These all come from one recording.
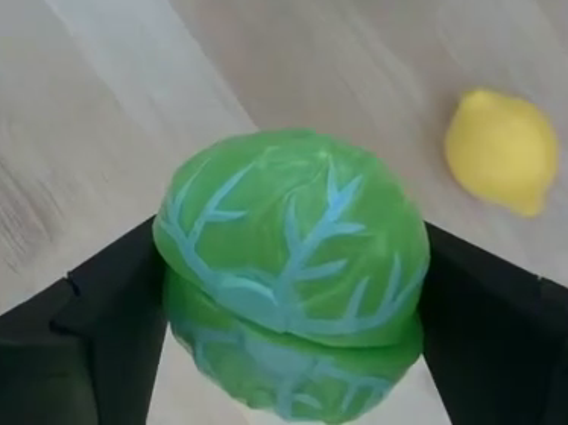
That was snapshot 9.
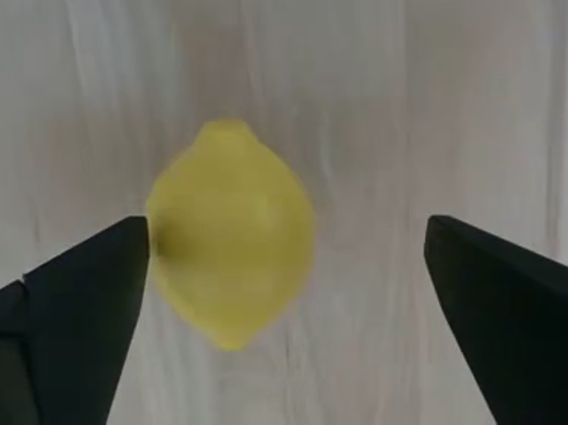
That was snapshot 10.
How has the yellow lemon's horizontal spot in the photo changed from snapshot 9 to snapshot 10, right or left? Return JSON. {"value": "left"}
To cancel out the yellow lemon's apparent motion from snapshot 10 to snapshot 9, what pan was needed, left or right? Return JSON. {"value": "right"}
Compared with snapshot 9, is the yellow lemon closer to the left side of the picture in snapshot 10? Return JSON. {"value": "yes"}
